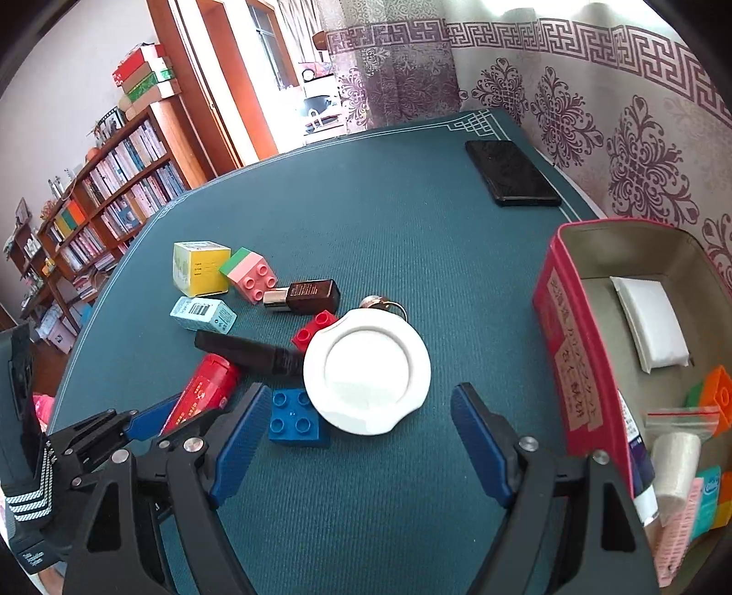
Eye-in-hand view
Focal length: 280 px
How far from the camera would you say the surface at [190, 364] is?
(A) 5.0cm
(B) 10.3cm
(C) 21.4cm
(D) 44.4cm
C

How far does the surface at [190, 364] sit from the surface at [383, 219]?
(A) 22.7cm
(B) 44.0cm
A

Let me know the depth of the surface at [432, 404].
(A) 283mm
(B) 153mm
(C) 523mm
B

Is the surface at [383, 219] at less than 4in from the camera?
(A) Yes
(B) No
B

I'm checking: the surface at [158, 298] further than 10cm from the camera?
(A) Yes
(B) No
A

